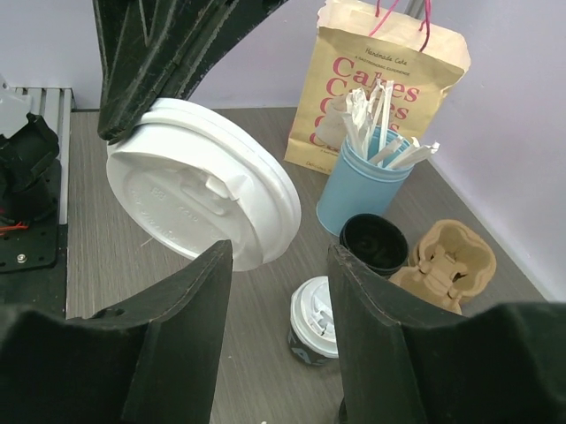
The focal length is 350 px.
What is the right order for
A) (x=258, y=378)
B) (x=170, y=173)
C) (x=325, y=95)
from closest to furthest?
(x=170, y=173), (x=258, y=378), (x=325, y=95)

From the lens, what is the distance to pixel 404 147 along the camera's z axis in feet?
1.715

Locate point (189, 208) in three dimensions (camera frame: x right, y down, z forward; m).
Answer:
(-0.041, -0.001, 0.149)

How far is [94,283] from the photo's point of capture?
0.432 meters

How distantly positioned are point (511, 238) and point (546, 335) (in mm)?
743

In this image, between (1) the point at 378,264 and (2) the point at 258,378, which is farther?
(1) the point at 378,264

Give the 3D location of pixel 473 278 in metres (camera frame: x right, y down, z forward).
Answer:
(0.268, 0.095, 0.486)

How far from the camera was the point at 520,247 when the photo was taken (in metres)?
0.639

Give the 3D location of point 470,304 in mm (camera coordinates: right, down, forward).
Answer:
(291, 145, 535)

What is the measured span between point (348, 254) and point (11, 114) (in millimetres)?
408

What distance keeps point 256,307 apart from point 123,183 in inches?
13.59

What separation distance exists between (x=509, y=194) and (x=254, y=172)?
26.89 inches

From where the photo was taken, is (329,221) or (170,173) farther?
(329,221)

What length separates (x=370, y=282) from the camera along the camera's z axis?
99mm

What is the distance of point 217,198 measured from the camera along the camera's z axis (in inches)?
5.17

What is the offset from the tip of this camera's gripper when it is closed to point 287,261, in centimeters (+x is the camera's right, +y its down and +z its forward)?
(0.8, 5.7, 36.8)

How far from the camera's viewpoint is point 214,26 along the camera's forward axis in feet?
0.424

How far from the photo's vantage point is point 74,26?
594 millimetres

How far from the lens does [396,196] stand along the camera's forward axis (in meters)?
0.667

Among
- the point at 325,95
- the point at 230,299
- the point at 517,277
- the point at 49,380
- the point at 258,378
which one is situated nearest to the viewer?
the point at 49,380

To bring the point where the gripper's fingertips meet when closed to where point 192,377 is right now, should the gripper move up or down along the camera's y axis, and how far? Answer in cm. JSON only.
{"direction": "down", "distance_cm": 2.3}

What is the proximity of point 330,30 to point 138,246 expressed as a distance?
39.6 centimetres

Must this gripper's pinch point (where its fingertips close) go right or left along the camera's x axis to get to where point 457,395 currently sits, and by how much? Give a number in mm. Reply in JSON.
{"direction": "right", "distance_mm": 25}

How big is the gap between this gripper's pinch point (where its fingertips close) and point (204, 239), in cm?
3.6

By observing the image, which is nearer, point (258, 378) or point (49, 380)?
point (49, 380)

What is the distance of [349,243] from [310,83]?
25.4cm

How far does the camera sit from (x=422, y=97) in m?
0.507
